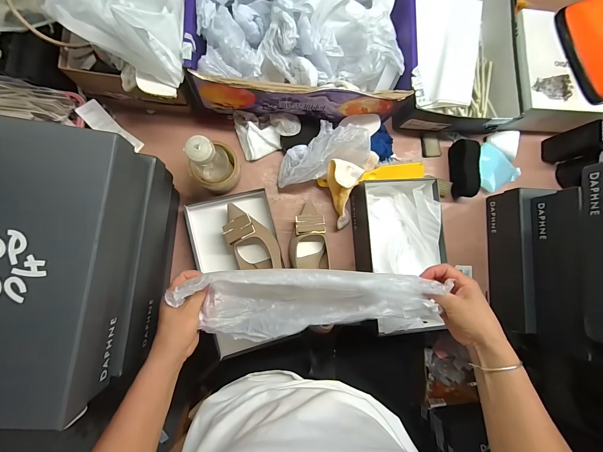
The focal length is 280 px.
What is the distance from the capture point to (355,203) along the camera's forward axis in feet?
1.952

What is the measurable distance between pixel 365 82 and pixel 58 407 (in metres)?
0.665

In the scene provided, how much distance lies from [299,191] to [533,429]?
507 mm

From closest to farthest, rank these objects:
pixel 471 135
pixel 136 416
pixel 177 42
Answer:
1. pixel 136 416
2. pixel 177 42
3. pixel 471 135

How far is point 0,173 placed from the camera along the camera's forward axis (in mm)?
279

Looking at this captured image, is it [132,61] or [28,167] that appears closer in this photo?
[28,167]

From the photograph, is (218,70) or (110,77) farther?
(110,77)

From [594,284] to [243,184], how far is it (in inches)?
25.11

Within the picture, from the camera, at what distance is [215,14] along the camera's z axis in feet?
1.491

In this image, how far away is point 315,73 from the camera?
508 millimetres

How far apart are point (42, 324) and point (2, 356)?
0.132 feet

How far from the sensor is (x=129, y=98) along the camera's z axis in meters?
0.534

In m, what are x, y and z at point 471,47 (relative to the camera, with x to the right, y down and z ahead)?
(0.378, -0.397, 0.626)

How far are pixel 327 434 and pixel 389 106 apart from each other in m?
0.542

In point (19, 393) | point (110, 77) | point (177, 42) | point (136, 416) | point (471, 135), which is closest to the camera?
point (19, 393)

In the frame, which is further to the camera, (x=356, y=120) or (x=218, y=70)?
(x=356, y=120)

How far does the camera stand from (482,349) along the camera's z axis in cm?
36.6

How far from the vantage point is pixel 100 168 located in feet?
0.968

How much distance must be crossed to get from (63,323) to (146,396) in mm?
133

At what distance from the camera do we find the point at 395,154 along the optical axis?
64.0 cm

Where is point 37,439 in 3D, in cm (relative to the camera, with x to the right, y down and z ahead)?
(-101.1, 81.9, 107.8)

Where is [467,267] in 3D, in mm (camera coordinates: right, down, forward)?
(385, 96, 650)

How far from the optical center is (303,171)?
53.8 centimetres
